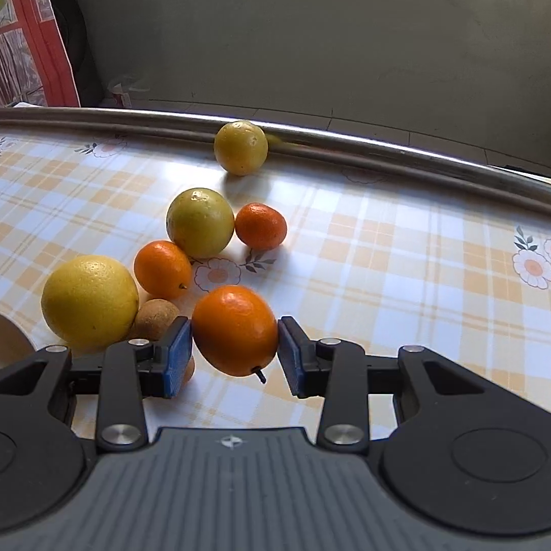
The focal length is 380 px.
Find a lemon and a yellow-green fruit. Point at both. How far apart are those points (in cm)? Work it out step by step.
Lemon: pixel (241, 145), depth ≈ 30.9 cm
Yellow-green fruit: pixel (199, 216), depth ≈ 24.0 cm
Difference across the image ≈ 6.8 cm
Depth difference = 30.9 - 24.0 = 6.9 cm
Total distance = √(difference across the image² + depth difference²) = √(6.8² + 6.9²) = 9.7 cm
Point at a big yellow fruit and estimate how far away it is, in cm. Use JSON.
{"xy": [91, 294], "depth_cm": 19.4}
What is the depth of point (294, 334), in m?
0.12
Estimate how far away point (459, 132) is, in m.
1.14
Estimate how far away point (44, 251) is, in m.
0.29
